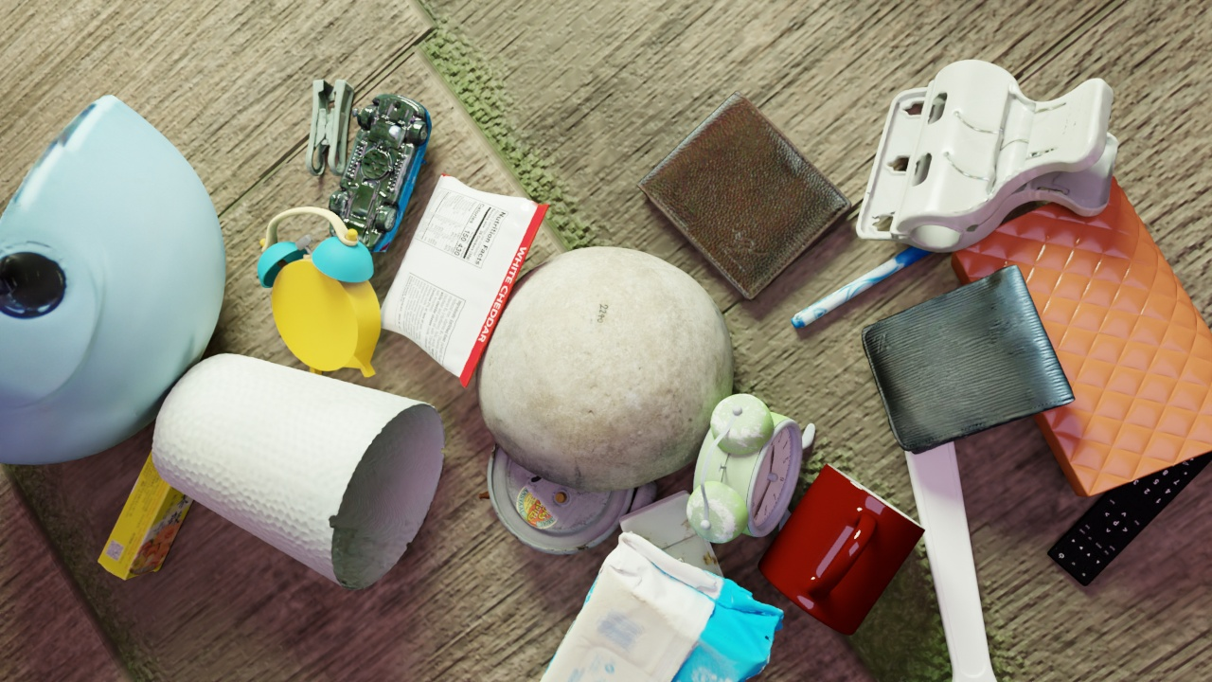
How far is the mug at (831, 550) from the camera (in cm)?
54.7
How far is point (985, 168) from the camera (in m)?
0.51
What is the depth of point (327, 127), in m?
0.67
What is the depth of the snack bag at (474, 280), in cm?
61.7
